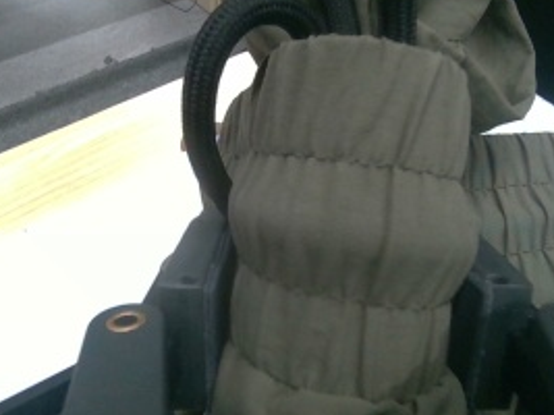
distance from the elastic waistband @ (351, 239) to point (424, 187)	0.6 inches
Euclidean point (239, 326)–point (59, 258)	9.1 inches
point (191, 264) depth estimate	3.2 inches
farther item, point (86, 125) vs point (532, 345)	Point (86, 125)
